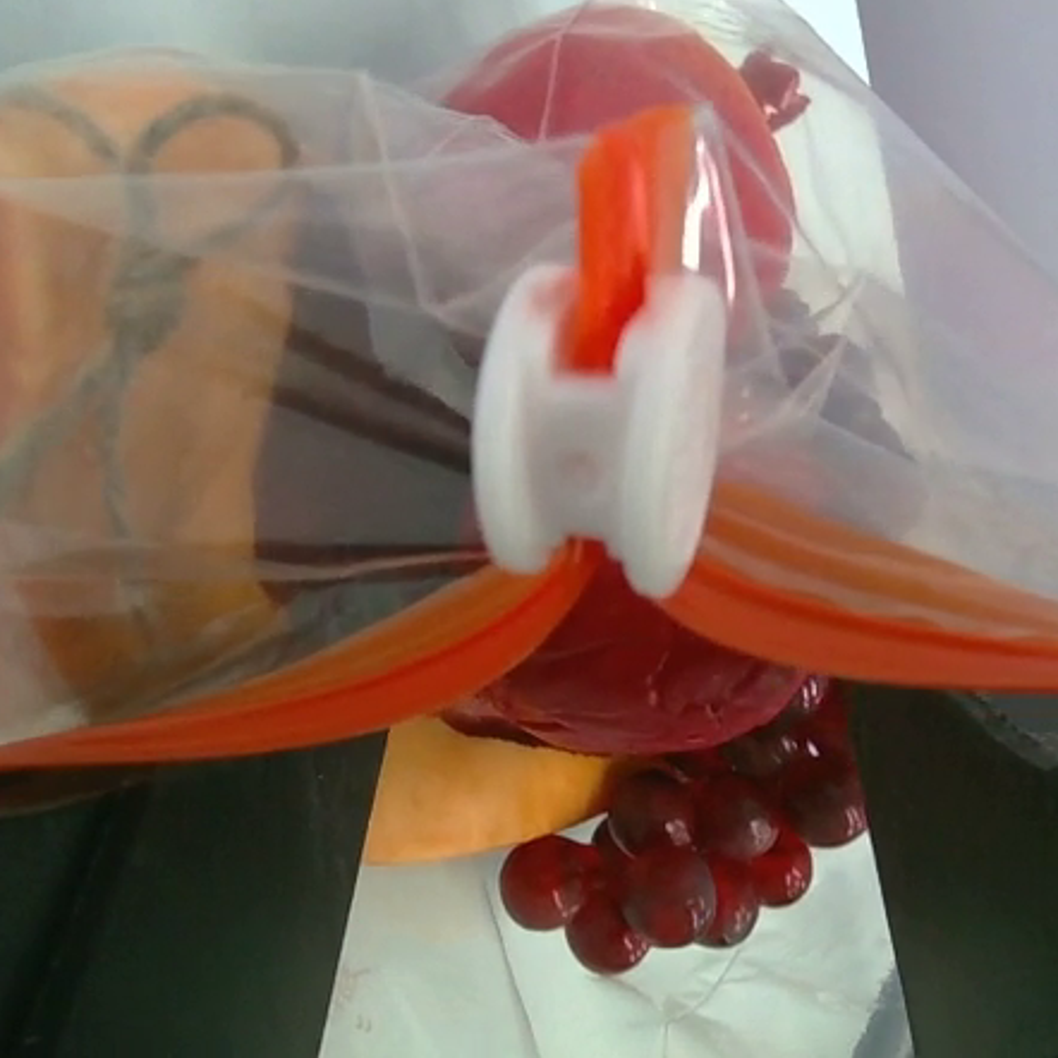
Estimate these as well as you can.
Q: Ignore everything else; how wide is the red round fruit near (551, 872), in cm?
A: 1.8 centimetres
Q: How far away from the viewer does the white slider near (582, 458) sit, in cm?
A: 8.5 centimetres
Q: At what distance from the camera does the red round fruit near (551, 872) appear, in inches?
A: 7.7 inches
